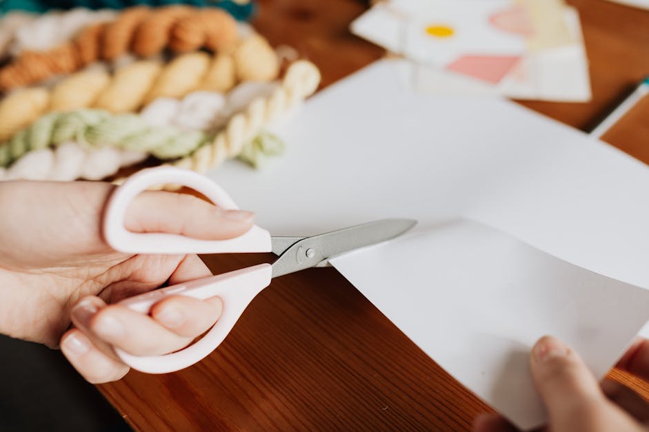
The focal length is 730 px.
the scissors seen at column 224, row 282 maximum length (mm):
156
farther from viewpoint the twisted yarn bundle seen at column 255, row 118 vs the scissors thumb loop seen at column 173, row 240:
twisted yarn bundle
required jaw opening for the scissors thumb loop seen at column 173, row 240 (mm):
43
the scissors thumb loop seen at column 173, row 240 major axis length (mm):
84
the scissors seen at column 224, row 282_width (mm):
79
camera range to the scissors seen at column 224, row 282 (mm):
380
